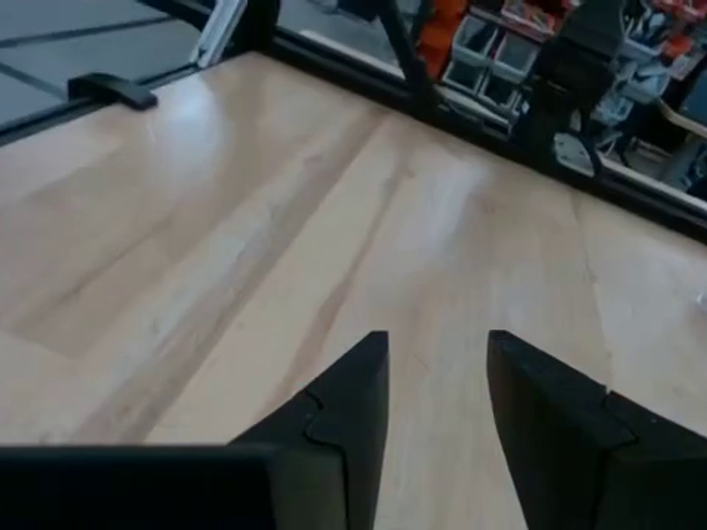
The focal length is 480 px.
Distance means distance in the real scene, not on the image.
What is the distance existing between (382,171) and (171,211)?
0.20 metres

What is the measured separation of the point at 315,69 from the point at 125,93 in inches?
10.04

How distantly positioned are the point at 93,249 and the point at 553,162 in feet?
1.63

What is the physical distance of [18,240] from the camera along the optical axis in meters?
0.26

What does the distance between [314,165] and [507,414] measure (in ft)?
1.14

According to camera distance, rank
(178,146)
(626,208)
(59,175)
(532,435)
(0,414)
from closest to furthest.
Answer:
(532,435) < (0,414) < (59,175) < (178,146) < (626,208)

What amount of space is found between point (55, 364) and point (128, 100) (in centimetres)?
25.8

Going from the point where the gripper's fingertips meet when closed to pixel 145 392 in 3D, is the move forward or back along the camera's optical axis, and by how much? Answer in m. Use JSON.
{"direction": "forward", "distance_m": 0.102}

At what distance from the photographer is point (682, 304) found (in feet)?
1.37

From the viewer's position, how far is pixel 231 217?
32.3 cm

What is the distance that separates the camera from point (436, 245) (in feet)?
1.21

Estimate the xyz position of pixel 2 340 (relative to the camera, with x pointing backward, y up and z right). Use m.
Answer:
(-0.210, -0.032, -0.147)

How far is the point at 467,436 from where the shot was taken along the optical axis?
0.24m

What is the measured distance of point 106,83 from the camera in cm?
39.6

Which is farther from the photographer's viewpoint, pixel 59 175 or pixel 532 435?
pixel 59 175

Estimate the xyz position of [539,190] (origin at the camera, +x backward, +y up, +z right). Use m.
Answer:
(-0.528, 0.085, 0.213)

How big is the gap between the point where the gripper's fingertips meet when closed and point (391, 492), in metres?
0.12

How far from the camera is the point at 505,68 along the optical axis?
6.463ft

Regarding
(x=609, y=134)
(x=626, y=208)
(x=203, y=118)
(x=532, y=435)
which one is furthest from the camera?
(x=609, y=134)

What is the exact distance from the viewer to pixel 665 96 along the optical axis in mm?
1878

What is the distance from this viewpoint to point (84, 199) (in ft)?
0.97

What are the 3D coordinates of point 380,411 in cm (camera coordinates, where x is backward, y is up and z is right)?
(-8.5, -2.6, 0.5)

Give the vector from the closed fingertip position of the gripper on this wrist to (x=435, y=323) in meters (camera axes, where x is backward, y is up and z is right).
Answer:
(-0.190, -0.017, 0.033)

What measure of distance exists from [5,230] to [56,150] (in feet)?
0.29

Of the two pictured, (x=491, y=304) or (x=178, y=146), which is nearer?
(x=491, y=304)

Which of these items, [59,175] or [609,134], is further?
[609,134]

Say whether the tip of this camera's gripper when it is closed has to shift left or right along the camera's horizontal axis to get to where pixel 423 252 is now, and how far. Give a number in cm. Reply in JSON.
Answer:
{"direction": "right", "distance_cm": 3.4}
